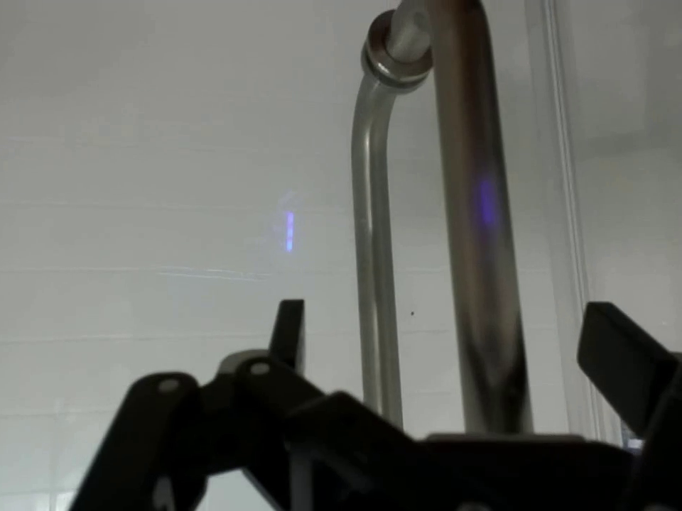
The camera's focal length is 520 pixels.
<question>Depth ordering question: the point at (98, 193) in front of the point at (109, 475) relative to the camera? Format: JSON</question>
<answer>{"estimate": false}</answer>
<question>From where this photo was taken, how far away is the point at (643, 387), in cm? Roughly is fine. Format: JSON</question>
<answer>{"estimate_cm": 13}</answer>
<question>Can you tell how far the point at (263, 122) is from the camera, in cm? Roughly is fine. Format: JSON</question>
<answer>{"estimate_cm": 78}</answer>
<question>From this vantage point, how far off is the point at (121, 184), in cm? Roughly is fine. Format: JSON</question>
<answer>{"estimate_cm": 74}</answer>
